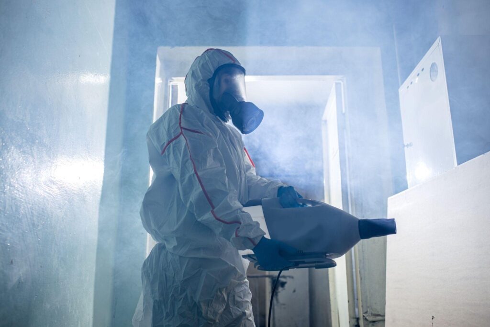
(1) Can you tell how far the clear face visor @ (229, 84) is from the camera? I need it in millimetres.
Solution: Around 1952 mm.
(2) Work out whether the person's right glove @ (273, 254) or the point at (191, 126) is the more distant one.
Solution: The point at (191, 126) is further away.
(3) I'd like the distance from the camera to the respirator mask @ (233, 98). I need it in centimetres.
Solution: The camera is 191.8 cm from the respirator mask @ (233, 98).
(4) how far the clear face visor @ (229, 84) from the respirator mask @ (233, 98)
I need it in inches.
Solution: Around 2.8 in.
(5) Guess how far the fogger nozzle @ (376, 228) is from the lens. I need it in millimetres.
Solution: About 1542 mm.
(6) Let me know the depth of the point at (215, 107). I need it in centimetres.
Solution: Roughly 196.8 cm.
